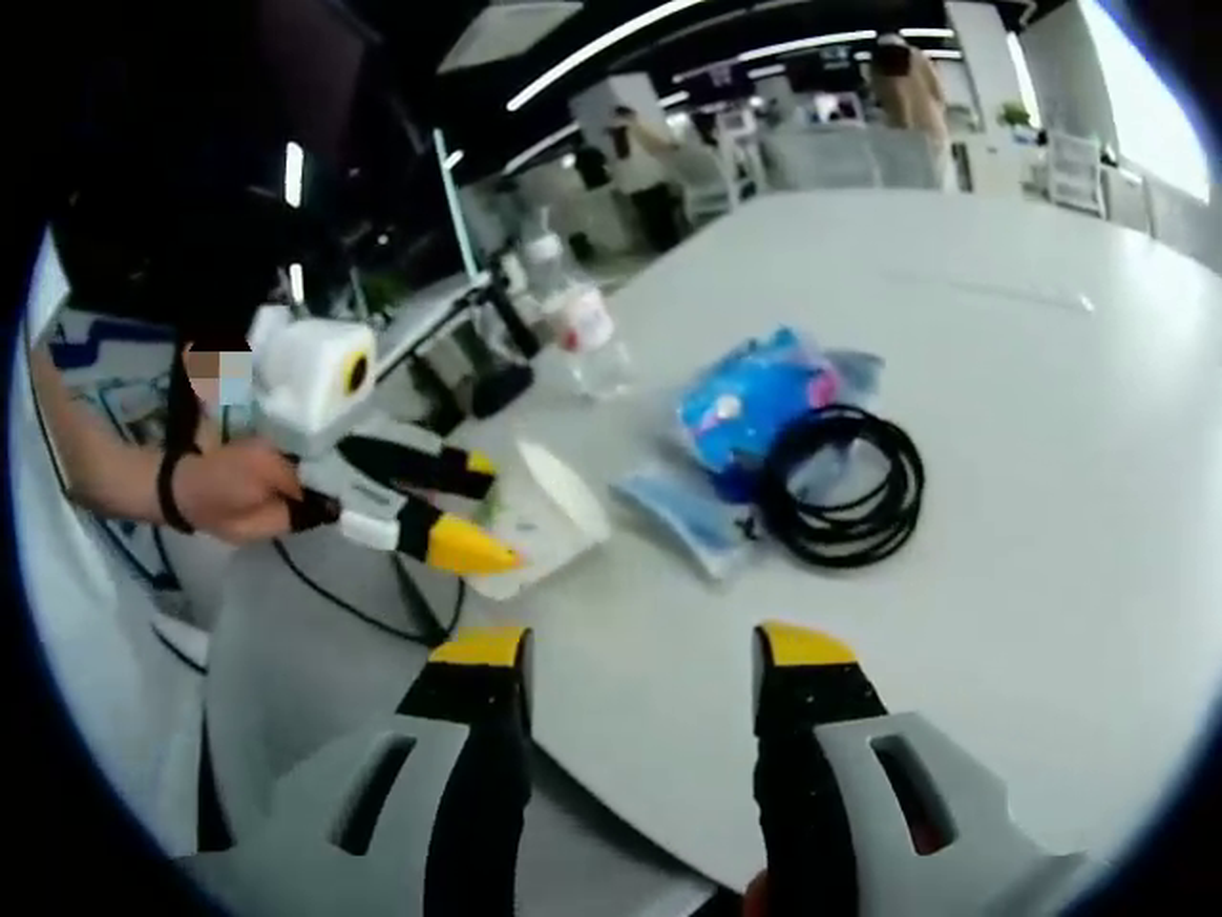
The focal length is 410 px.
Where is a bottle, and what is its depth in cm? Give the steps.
Pixel: (579, 323)
Edges: (550, 328), (603, 302)
Size in pixels = sqrt((603 - 550)**2 + (328 - 302)**2) = 59 px
True size ~ 5.6 cm
Distance = focal length * true size / size in pixels = 410 * 5.6 / 59 = 38.9 cm
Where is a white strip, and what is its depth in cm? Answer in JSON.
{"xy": [524, 157], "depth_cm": 357.9}
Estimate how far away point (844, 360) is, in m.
0.281
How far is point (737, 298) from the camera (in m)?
0.486
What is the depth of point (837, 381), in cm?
27.5
